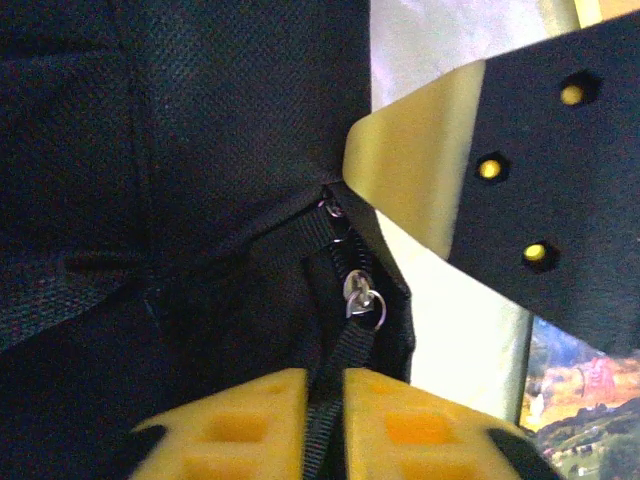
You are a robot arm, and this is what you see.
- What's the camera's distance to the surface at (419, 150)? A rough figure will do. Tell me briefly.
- Close to 7 centimetres.
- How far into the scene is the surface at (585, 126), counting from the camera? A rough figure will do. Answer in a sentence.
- That's 6 centimetres.
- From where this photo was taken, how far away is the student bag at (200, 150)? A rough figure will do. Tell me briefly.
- 9 centimetres from the camera.
